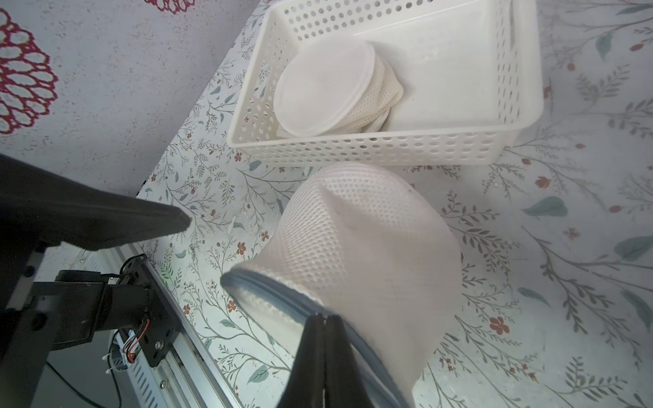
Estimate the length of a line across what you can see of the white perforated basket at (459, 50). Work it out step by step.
Actual span ≈ 34.6 cm
Opposite edges: (243, 83), (541, 83)
Apparent span = 541 − 243 = 298 px
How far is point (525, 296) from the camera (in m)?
0.21
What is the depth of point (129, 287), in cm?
37.4
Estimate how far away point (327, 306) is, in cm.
10.9
